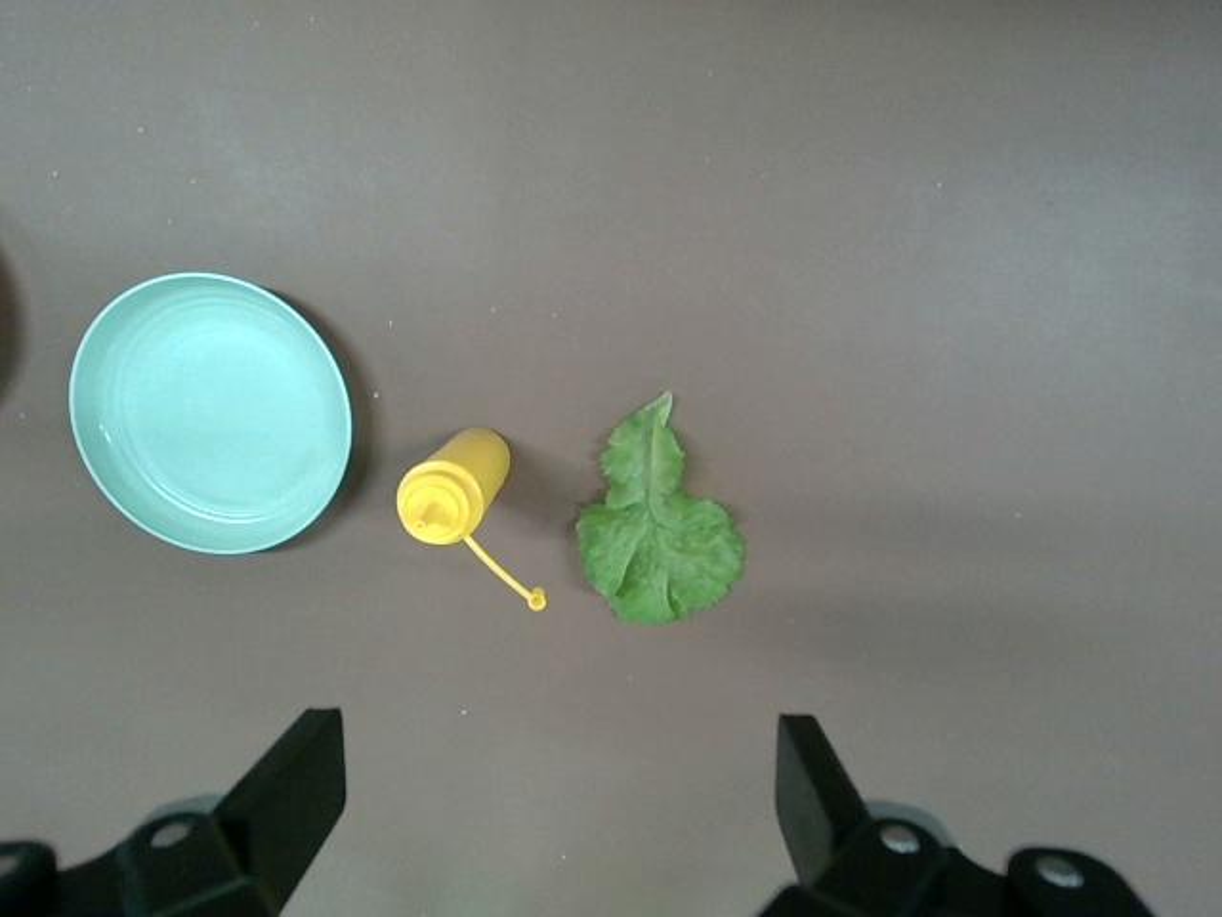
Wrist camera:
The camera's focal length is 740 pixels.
> Suppose the leaf and the yellow squeeze bottle at x=443, y=497 swapped positions. From the camera's view, which side of the yellow squeeze bottle at x=443, y=497 would the leaf sit on, right or left?
Options: left | right
left
> Hauling the leaf over to the yellow squeeze bottle at x=443, y=497, which side of the leaf is the trailing side, right or left?
Options: left | right
right
